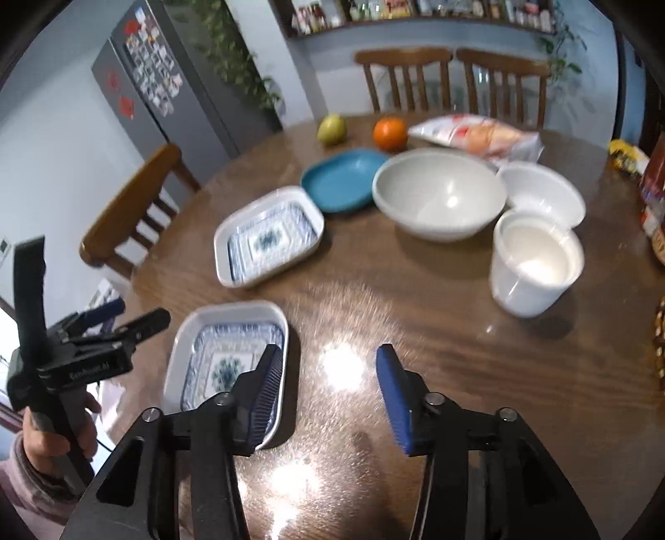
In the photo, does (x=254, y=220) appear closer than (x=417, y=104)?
Yes

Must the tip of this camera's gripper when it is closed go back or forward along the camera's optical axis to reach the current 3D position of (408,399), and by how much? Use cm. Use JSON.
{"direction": "back", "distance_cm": 5.1}

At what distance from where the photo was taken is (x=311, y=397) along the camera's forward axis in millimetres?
207

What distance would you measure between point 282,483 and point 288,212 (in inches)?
13.23

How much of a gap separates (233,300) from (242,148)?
47.47 inches

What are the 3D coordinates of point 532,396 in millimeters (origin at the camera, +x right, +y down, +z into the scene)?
(168, 93, 148)

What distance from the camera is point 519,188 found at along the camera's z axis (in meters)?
0.245

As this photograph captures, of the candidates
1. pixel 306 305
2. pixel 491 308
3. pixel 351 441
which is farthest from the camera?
pixel 306 305

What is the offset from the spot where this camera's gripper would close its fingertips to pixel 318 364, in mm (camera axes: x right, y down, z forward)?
(-12, 35, 95)

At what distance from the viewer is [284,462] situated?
17.7 cm

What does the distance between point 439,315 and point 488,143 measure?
0.876 ft

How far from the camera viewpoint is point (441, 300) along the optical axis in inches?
8.83

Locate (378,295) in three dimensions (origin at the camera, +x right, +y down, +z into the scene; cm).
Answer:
(4.7, 1.0, 24.8)

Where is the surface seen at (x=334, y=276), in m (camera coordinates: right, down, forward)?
(0.005, -0.008, 0.276)

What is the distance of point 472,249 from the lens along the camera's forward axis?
0.806 feet

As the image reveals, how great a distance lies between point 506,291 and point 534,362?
7.0cm

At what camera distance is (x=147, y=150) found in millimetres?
1210

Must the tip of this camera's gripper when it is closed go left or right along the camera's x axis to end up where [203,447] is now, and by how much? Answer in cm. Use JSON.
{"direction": "left", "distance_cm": 3.6}

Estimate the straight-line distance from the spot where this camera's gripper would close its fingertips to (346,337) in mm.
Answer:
104

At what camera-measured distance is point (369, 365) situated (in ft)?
0.690

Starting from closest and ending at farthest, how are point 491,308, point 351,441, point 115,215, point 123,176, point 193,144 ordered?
point 351,441
point 491,308
point 115,215
point 193,144
point 123,176

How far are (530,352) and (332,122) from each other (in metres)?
0.487

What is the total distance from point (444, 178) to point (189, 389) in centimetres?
38.7

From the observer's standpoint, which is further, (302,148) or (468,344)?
(302,148)

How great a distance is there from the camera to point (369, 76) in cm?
87.4

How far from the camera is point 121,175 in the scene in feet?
3.966

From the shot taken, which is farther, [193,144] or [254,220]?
[193,144]
